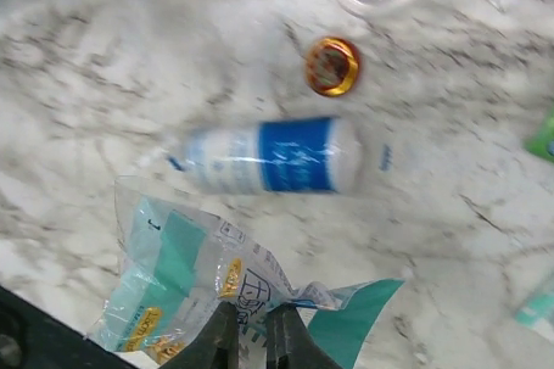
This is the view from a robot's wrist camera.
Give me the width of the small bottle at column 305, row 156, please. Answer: 0.031 meters
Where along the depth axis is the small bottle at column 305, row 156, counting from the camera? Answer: 0.207 meters
